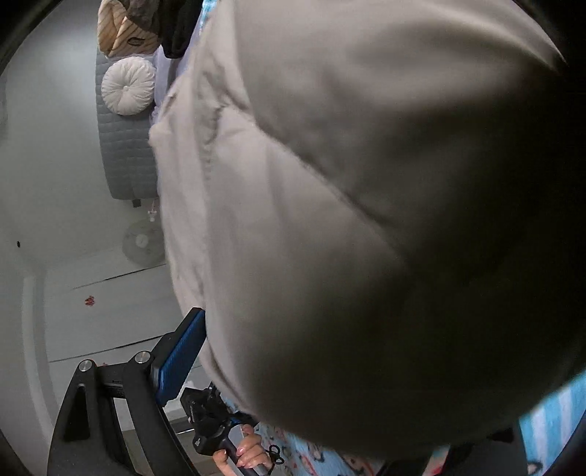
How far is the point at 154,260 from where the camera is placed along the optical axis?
209.4 centimetres

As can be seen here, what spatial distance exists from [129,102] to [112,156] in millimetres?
515

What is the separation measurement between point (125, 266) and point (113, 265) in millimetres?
165

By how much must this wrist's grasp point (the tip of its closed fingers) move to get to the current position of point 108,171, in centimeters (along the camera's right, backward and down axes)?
(-134.7, -110.0, -63.3)

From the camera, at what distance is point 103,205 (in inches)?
60.14

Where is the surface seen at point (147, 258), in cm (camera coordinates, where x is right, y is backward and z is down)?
(-145.6, -203.7, 8.8)

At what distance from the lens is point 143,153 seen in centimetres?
123.0

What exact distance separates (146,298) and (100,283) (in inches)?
23.93

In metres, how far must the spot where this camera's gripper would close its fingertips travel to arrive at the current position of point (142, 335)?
2.220

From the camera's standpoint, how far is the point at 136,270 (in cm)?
204.1

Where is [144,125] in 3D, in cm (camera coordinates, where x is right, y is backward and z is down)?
(-90.4, -105.8, -79.5)

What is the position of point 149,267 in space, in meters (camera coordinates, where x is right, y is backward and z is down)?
(-1.489, -2.123, 0.191)

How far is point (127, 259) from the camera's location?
201.0cm

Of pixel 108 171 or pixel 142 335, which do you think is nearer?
pixel 108 171

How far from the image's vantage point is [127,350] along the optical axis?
1.555 meters

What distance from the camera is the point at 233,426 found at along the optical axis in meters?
0.276

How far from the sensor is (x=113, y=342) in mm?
1533

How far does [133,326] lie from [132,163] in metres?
1.476

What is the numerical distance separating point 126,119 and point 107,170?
0.483 m

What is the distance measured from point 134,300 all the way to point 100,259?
700mm

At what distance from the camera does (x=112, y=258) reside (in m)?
1.983

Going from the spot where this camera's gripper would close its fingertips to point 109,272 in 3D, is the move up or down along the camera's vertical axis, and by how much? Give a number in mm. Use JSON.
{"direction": "down", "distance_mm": 203}
